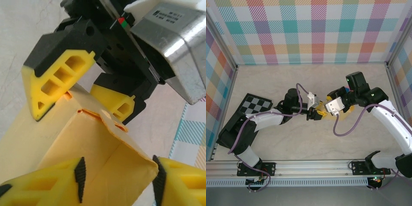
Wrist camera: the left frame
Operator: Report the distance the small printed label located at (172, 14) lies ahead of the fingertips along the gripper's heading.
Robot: 1.7 centimetres
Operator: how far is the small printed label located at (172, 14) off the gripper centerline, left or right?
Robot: Right: 2.4 centimetres
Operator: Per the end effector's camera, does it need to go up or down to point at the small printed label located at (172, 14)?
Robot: Up
